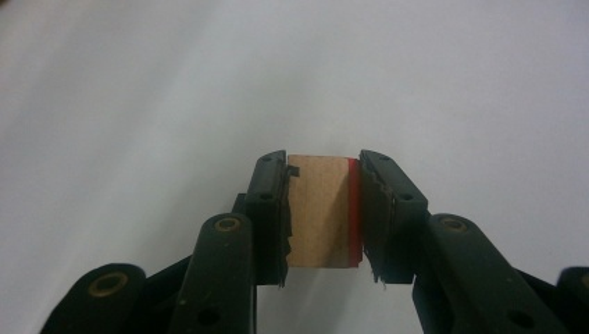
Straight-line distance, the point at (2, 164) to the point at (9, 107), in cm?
Around 3.1 cm, point to point.
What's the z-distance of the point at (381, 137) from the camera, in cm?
It's about 14.5 cm away.
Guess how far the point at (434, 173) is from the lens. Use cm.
Roughly 14.0 cm.
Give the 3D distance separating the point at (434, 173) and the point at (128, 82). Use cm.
That's roughly 16.0 cm.
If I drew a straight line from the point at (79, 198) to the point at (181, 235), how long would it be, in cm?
Just about 5.4 cm.
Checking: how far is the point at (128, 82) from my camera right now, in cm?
Depth: 15.7 cm.
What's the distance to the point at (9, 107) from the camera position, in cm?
15.6 cm, roughly.
